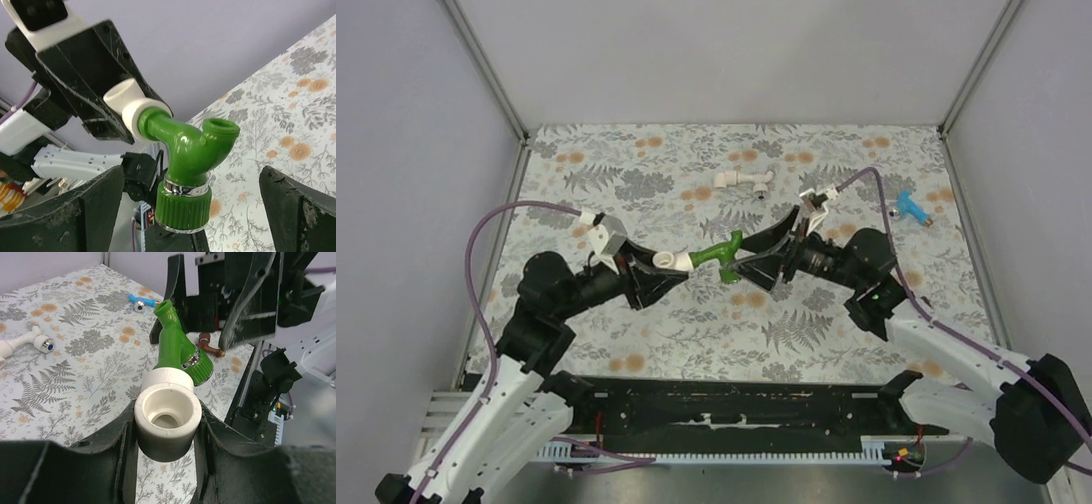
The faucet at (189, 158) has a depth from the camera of 14.0 centimetres.
